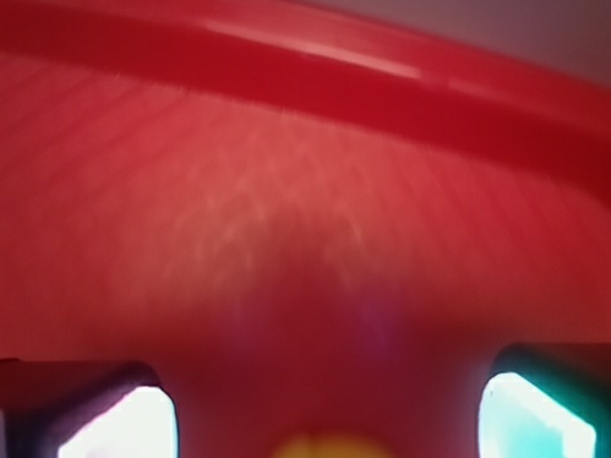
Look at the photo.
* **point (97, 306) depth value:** 0.10 metres.
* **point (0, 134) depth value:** 0.09 metres.
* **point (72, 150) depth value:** 0.09 metres.
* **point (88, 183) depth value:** 0.10 metres.
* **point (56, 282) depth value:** 0.09 metres.
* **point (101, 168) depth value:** 0.10 metres.
